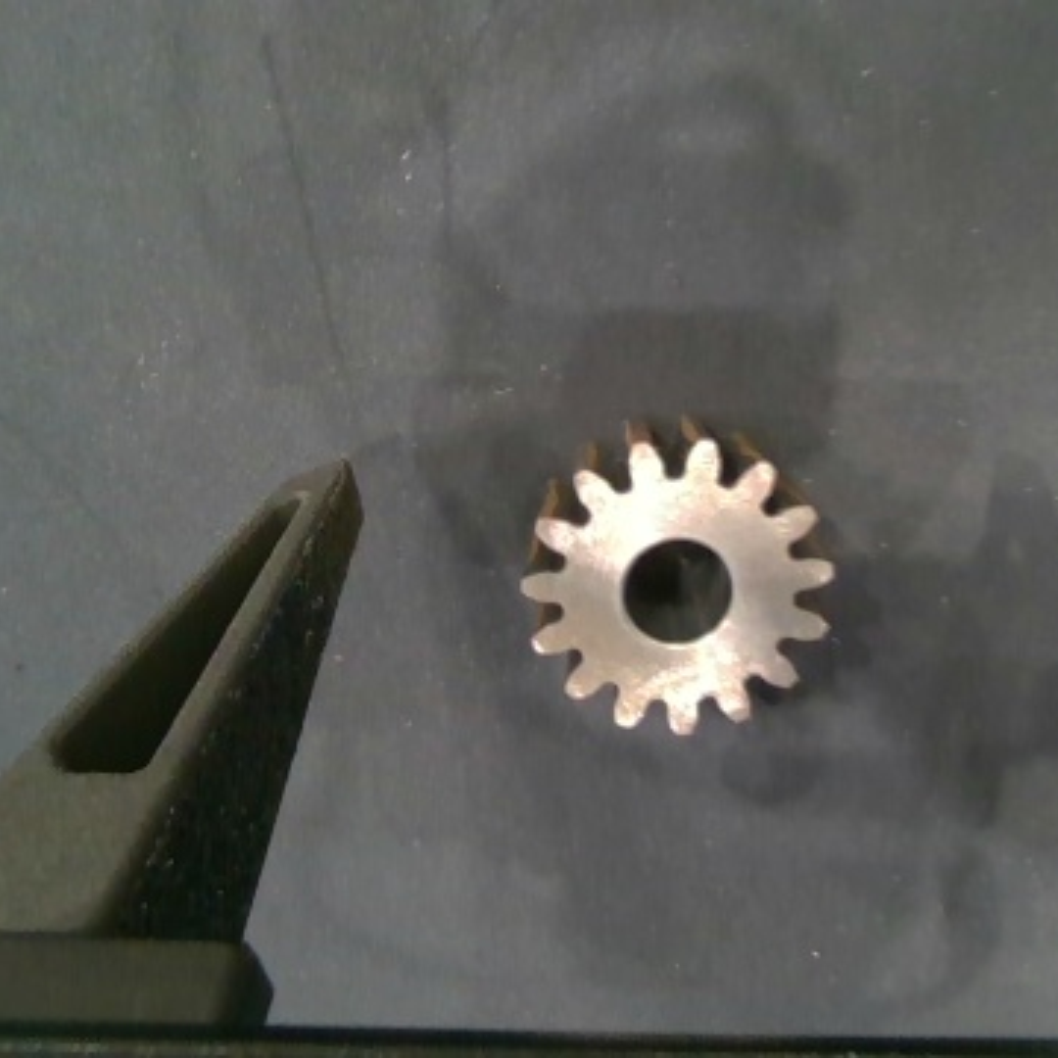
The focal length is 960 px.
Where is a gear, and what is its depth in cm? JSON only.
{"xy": [668, 577], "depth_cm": 15.8}
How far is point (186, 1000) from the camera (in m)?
0.062
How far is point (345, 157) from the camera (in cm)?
13.9
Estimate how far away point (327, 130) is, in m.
0.138
